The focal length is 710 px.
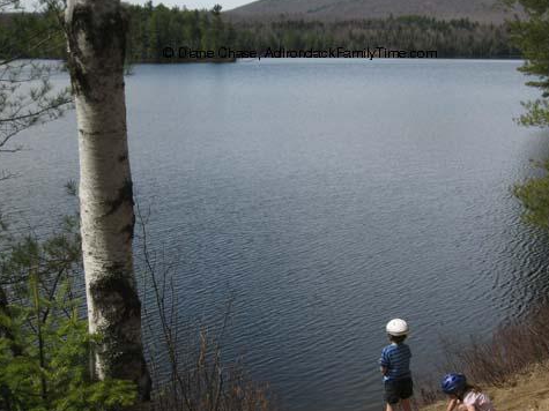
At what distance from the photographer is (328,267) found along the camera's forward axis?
1615 centimetres

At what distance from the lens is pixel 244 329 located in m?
12.8

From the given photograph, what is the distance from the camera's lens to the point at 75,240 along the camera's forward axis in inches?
298

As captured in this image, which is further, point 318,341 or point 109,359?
point 318,341

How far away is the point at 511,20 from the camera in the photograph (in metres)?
14.4

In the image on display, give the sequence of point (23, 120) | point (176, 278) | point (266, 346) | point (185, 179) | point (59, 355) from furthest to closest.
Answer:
point (185, 179) → point (176, 278) → point (266, 346) → point (23, 120) → point (59, 355)

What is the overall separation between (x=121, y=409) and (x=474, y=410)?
4.05 m

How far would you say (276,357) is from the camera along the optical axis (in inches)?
473

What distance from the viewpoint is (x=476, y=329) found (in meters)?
13.3

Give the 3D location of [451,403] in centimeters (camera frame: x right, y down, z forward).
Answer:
(179, 201, 714)

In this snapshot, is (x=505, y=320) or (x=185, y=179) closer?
(x=505, y=320)

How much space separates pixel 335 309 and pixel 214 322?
2591mm

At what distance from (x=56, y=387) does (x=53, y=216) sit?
14269 millimetres

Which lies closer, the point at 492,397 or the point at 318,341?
the point at 492,397

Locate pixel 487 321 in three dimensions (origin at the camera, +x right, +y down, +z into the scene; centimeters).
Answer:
(414, 226, 1374)

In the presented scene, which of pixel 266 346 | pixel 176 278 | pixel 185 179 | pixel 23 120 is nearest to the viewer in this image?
pixel 23 120

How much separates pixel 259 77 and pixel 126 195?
2799 inches

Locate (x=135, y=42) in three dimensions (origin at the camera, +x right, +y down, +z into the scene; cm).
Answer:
(-156, -184, 803)

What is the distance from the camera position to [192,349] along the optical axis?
396 inches

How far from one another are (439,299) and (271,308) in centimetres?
359

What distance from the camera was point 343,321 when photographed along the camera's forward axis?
13429 millimetres

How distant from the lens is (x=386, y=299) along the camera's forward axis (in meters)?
14.5

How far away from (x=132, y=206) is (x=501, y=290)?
43.1ft
